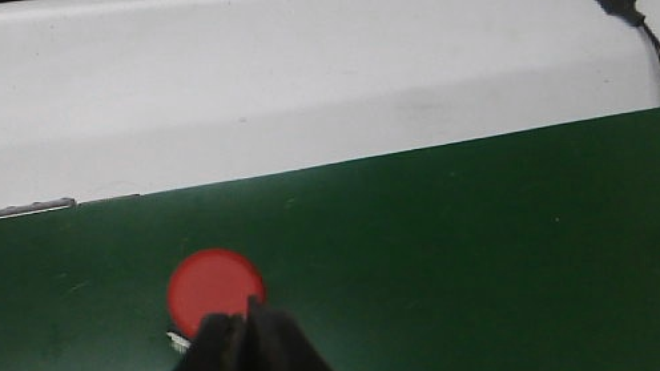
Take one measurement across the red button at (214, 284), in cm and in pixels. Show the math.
Actual size: about 4.5 cm
Opposite edges: (168, 306), (254, 267)
Apparent size = sqrt((254 - 168)^2 + (306 - 267)^2) = 94 px
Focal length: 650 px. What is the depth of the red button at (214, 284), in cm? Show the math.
Depth = focal length * actual size / apparent size = 650 * 4.5 / 94 = 31.1 cm
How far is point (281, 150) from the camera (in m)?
0.431
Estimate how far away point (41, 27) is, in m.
0.457
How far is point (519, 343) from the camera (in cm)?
32.4
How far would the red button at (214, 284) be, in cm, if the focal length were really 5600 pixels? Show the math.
Depth = focal length * actual size / apparent size = 5600 * 4.5 / 94 = 268.1 cm
